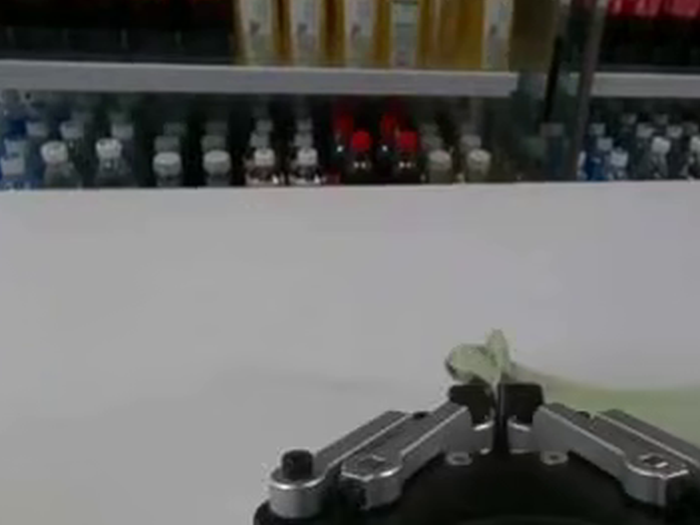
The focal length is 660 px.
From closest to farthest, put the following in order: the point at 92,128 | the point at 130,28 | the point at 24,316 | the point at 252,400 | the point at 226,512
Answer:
the point at 226,512, the point at 252,400, the point at 24,316, the point at 130,28, the point at 92,128

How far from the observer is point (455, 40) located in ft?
3.287

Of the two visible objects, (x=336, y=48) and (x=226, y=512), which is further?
(x=336, y=48)

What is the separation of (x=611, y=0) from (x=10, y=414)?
0.988m

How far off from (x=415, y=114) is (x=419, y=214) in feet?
2.544

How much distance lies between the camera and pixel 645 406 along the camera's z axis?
330 millimetres

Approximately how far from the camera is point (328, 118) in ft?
3.868

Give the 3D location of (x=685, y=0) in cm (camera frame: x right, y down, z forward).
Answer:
(55.0, -43.0, 99.3)

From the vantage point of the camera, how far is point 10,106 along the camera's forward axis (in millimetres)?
1176

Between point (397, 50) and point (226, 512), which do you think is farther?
point (397, 50)

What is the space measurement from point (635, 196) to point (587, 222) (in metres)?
0.072

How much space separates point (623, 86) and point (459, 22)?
0.984 feet

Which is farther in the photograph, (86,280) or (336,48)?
(336,48)

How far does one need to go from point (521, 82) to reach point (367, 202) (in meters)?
0.611

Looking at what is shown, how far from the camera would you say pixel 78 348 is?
37.4 cm

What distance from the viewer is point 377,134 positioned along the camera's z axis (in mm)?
1129

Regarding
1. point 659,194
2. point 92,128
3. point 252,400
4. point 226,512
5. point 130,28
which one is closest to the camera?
point 226,512

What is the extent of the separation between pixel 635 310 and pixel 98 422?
1.014ft

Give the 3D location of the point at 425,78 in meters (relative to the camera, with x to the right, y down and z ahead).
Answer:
(0.118, -0.281, 0.993)

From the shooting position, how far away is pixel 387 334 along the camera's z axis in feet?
1.257

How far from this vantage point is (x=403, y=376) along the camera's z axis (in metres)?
0.356

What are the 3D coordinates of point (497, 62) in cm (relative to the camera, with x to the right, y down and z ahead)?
(23.5, -31.6, 100.8)

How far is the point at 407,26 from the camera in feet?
3.197
